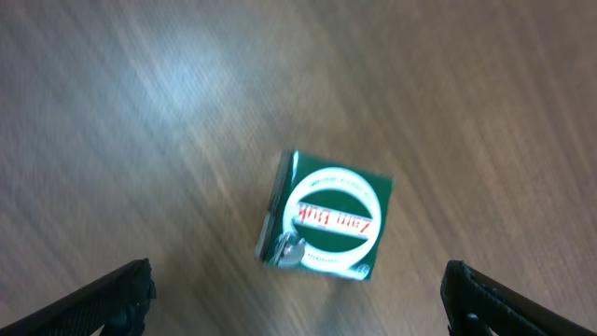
Side to side, the width of the small green box is about 7 centimetres.
The distance between the lens and the small green box is 17 centimetres.
